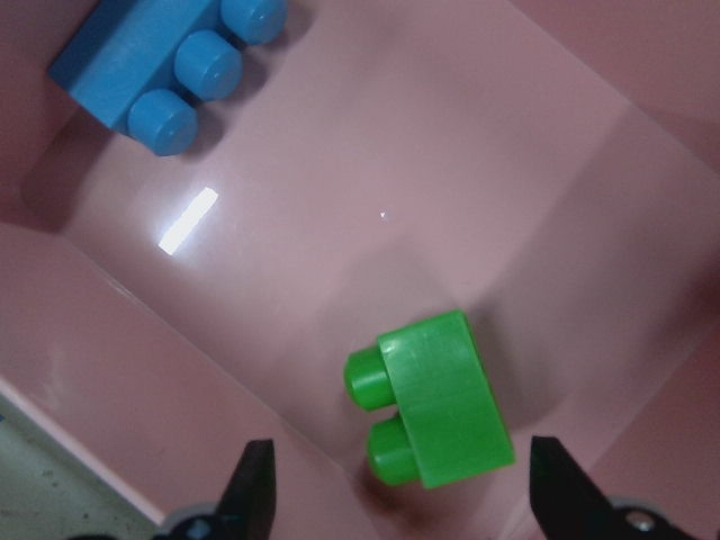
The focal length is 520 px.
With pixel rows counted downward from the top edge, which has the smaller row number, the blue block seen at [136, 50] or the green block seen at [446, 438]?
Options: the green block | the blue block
the blue block

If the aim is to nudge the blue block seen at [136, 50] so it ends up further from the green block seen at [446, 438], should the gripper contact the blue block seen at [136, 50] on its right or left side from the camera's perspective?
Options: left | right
right

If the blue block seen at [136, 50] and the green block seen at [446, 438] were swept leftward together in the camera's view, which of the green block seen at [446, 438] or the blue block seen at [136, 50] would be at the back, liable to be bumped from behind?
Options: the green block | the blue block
the green block

